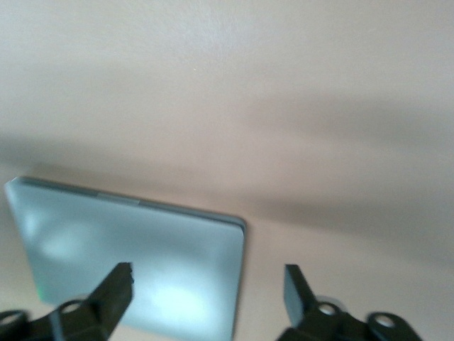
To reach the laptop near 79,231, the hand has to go left.
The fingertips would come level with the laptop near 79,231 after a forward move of 185 mm.
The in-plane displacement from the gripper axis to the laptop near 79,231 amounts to 179 mm to the left and 38 mm down.
